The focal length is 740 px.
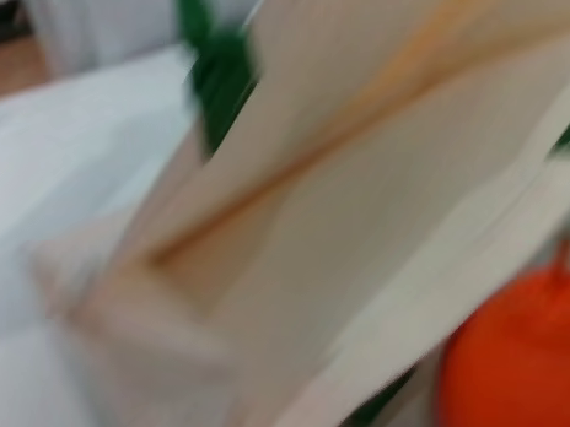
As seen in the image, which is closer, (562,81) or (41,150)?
(562,81)

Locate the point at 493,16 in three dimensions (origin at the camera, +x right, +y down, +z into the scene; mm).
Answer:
(112, -106, 403)

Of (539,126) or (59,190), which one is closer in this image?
(539,126)

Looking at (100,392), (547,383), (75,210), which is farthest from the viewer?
(75,210)

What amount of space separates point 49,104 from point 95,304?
379 millimetres

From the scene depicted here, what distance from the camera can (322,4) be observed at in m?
0.35

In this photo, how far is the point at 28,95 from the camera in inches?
30.23

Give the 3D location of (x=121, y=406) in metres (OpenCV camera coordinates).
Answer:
(-0.076, 0.090, 0.346)

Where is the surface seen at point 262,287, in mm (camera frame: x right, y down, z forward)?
(-12, 39, 389)

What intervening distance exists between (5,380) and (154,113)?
0.32 m

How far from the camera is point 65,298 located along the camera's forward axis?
43.4 centimetres

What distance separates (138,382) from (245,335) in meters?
0.06

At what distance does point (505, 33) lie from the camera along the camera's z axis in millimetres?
406

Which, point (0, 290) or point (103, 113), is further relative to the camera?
point (103, 113)

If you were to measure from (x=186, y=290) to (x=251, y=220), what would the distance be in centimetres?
5.5

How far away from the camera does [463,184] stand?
378 mm

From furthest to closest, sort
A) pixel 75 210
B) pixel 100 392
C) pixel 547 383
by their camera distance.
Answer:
pixel 75 210 → pixel 100 392 → pixel 547 383

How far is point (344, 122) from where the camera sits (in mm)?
427

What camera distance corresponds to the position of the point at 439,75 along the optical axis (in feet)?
1.40

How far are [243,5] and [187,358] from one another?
55.1 cm

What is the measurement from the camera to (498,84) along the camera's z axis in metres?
0.40

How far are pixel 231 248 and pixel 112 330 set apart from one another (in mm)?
77

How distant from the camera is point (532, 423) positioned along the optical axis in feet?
0.82
